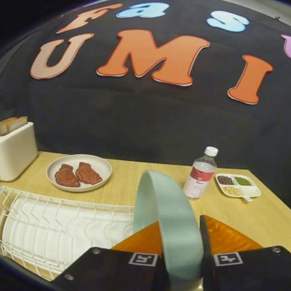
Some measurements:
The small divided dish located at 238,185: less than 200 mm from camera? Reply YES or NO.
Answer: NO.
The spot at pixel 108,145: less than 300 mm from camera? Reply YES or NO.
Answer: NO.
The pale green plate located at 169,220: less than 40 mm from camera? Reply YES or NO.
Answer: NO.
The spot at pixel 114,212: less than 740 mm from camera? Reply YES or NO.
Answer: YES.
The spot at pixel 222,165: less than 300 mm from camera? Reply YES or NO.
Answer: NO.
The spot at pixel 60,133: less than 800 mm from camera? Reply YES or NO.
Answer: YES.
